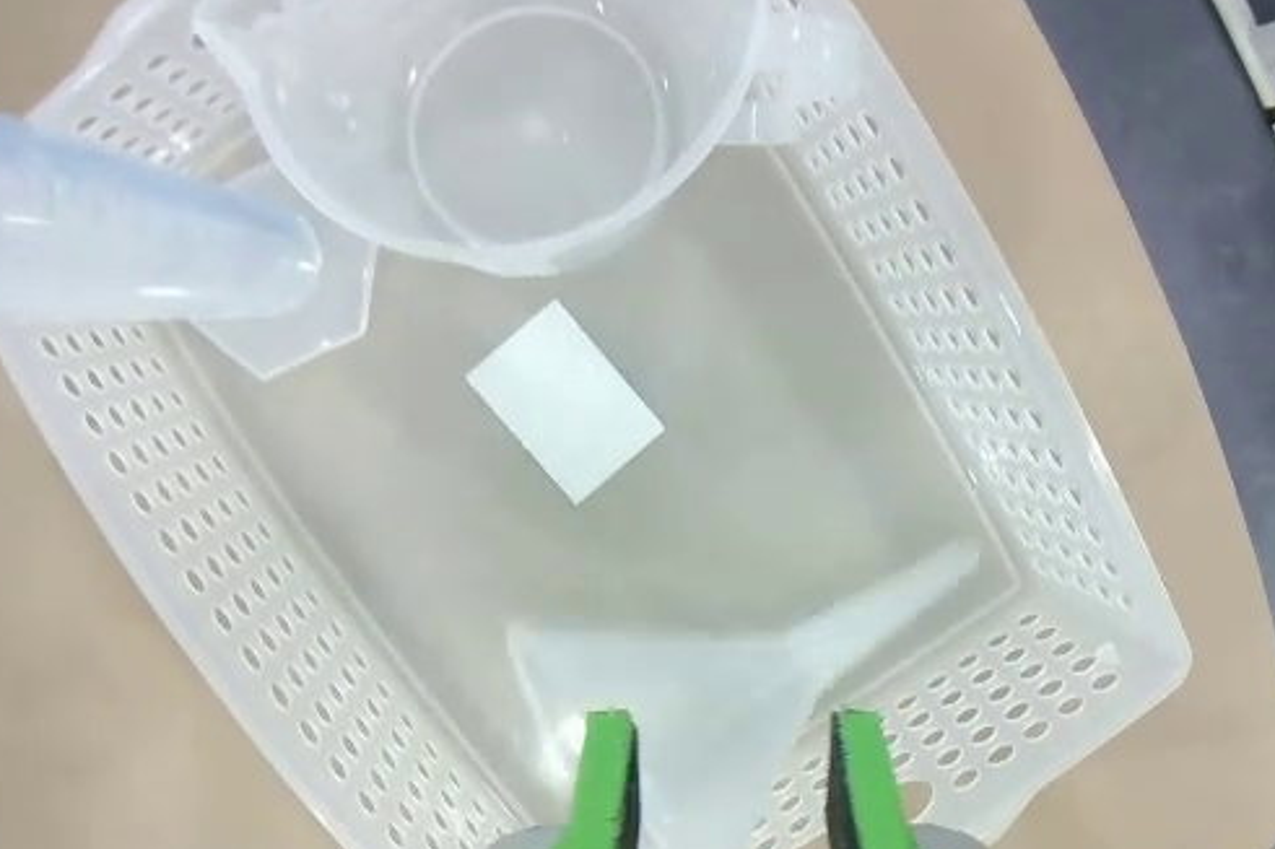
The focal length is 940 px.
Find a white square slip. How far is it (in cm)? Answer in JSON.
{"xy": [569, 398], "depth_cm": 27.2}
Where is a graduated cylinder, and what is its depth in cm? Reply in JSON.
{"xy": [61, 234], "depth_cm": 11.2}
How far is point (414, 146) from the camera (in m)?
0.25
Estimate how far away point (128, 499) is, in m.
0.20
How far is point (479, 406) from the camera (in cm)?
27.0
